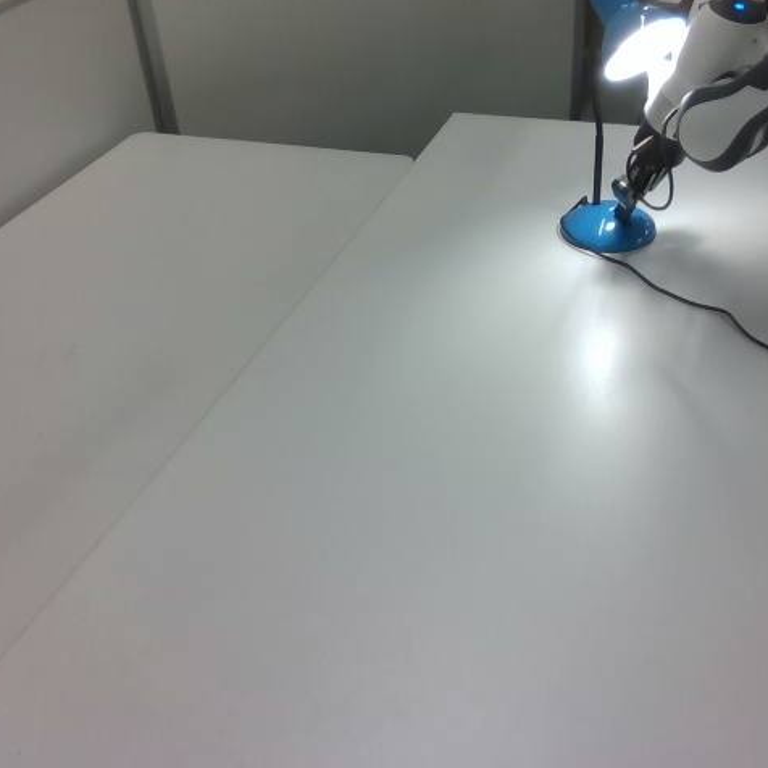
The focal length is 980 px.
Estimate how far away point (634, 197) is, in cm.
140.9
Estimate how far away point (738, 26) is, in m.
1.149
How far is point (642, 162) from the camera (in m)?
1.339
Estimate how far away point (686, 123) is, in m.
1.148
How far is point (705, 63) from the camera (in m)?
1.190
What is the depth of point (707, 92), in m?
1.127
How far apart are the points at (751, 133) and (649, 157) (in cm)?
22.9
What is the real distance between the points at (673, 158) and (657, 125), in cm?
6.1
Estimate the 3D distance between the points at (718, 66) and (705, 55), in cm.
2.1
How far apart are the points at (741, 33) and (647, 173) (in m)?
0.250
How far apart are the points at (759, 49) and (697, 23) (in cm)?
7.9
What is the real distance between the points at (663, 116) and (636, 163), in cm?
9.1
